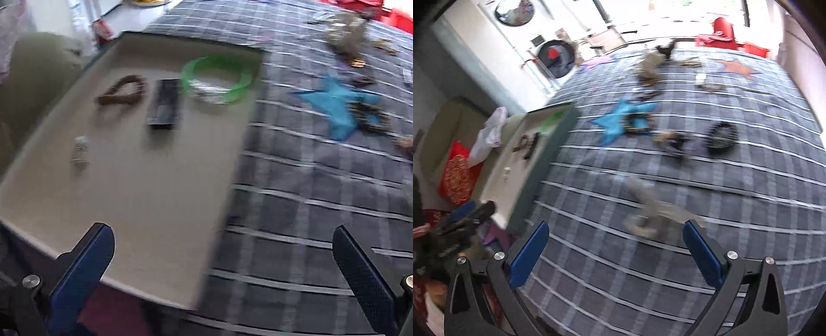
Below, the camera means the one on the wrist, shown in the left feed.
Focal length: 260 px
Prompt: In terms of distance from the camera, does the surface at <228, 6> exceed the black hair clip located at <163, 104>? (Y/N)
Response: Y

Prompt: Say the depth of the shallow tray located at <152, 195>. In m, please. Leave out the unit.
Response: 0.225

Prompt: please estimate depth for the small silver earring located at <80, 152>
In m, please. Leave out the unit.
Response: 0.247

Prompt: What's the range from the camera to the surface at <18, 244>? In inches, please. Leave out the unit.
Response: 7.7

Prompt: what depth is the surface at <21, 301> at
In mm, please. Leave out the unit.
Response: 57

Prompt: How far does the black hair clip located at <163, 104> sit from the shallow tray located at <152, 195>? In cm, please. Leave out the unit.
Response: 10.5

